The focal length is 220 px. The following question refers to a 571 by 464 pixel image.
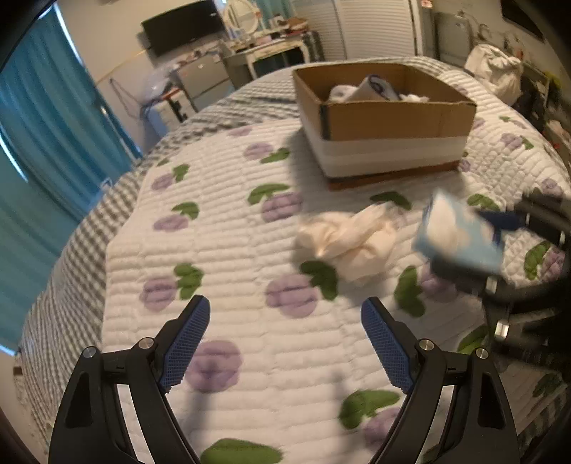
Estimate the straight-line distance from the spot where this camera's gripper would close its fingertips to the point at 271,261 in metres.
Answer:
0.08

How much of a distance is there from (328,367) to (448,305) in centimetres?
11.7

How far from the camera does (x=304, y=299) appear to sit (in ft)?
0.61

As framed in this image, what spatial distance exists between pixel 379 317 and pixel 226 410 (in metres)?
0.11

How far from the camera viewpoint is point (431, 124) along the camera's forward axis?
17.0 centimetres

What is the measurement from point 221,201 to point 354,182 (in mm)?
162

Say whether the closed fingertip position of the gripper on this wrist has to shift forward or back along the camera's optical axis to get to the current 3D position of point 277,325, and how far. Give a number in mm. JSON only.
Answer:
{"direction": "forward", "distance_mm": 38}

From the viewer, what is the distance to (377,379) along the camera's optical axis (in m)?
0.13

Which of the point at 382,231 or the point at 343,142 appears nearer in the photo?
the point at 382,231

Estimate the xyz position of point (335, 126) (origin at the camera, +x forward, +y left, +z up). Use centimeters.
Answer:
(17.8, -4.8, 10.3)

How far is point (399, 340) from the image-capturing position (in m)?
0.07

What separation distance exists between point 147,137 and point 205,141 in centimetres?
171.6

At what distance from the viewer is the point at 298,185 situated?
25.9 centimetres

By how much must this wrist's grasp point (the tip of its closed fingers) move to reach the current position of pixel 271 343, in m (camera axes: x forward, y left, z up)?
(0.024, 0.008, -0.044)

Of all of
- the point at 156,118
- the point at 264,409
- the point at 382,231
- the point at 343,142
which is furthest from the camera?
the point at 156,118

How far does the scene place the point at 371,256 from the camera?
15.3cm

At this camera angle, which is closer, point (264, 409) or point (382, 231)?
point (264, 409)

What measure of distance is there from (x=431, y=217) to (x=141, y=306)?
0.811ft

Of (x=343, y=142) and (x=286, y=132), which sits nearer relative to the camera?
(x=343, y=142)

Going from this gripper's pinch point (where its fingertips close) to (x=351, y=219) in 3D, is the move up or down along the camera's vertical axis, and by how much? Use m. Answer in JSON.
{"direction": "up", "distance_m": 0.052}

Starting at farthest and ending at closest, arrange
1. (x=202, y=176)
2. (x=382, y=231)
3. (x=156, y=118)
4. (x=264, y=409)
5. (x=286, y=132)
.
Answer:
(x=156, y=118)
(x=286, y=132)
(x=202, y=176)
(x=382, y=231)
(x=264, y=409)

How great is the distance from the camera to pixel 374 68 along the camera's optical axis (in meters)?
0.26

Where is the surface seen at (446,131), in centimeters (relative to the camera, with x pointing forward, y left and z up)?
(17.7, -18.8, 12.5)

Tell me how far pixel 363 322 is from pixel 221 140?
0.35 m

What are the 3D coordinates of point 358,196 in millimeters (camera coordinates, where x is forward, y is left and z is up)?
(235, -85, 49)

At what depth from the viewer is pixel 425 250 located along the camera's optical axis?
0.11m

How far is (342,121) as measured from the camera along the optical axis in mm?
174
